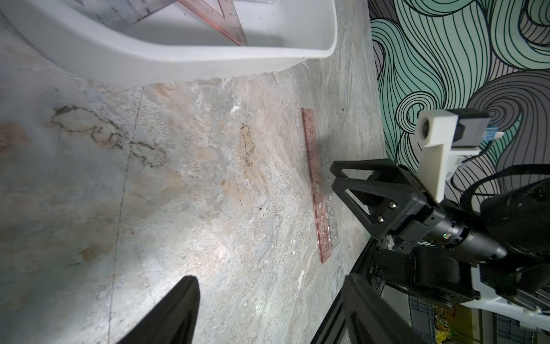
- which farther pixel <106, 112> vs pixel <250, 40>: Pixel <250, 40>
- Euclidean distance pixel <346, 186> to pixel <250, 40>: 186 millimetres
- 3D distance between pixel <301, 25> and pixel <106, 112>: 204 millimetres
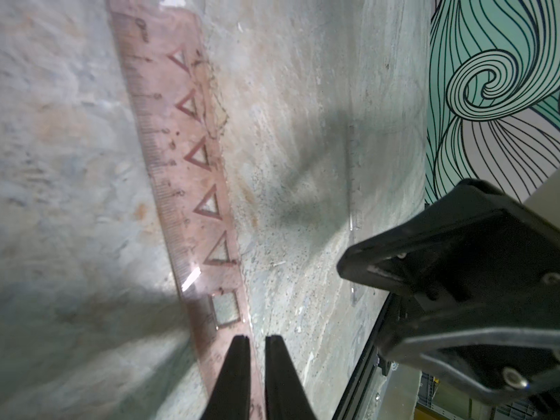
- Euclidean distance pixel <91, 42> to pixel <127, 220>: 47 millimetres
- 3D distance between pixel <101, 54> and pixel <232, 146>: 52 millimetres
